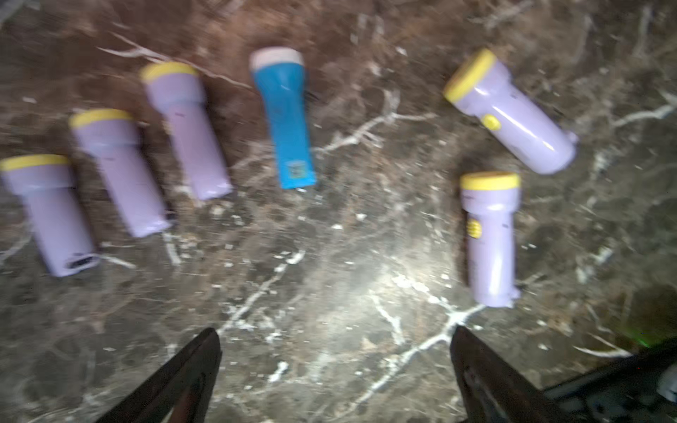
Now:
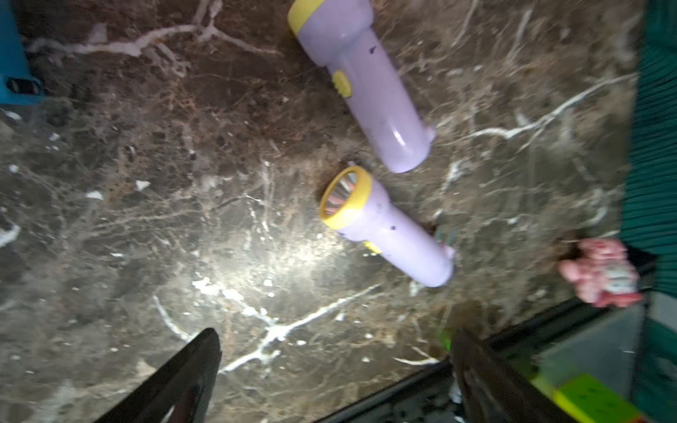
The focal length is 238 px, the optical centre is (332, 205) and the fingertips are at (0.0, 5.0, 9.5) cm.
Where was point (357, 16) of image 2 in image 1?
[501, 80]
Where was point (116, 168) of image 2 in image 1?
[347, 209]
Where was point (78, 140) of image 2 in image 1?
[329, 196]
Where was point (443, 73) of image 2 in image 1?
[570, 86]
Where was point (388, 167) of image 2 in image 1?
[535, 172]
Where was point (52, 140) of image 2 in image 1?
[318, 199]
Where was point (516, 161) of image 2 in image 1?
[673, 136]
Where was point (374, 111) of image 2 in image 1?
[522, 134]
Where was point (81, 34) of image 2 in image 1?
[329, 140]
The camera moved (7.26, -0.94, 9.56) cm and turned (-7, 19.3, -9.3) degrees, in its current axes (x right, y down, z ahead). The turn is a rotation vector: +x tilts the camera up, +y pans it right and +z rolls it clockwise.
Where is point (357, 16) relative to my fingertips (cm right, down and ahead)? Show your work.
In image 1: (501, 80)
Lens distortion: small
Corrected for the turn = (501, 80) rotated by (7, -19.3, 9.3) degrees = (424, 86)
Shift in y = 86 - 16 = 70 px
Pixels from centre = 86 - 205 = -119 px
Depth = (focal length * move down - pixels from centre * move ahead) / shift = (238 * (-0.94) - (-119) * 9.56) / 70 = (-223.72 - (-1137.64)) / 70 = 913.92 / 70 = 13.1 cm
Right of the camera ≈ 1.4 cm
Down from the camera ≈ -9.8 cm
From the fingertips = (right, down, depth) - fingertips = (1.4, -9.8, 13.1) - (0.0, 5.0, 9.5) = (1.4, -14.8, 3.6) cm
Between the fingers? no
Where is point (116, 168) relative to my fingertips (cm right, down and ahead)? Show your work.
In image 1: (347, 209)
Lens distortion: small
Corrected for the turn = (347, 209) rotated by (7, -19.3, 9.3) degrees = (267, 175)
Shift in x = 267 - 116 = 151 px
Pixels from centre = 267 - 332 = -65 px
Depth = (focal length * move right - pixels from centre * move ahead) / shift = (238 * 7.26 - (-65) * 9.56) / 151 = (1727.88 - (-621.4)) / 151 = 2349.28 / 151 = 15.6 cm
Right of the camera = (x - centre x) * depth / focal length = (116 - 332) * 15.6 / 238 = -14.2 cm
Down from the camera = (y - centre y) * depth / focal length = (168 - 205) * 15.6 / 238 = -2.4 cm
From the fingertips = (right, down, depth) - fingertips = (-14.2, -2.4, 15.6) - (0.0, 5.0, 9.5) = (-14.2, -7.4, 6.1) cm
Between the fingers? no
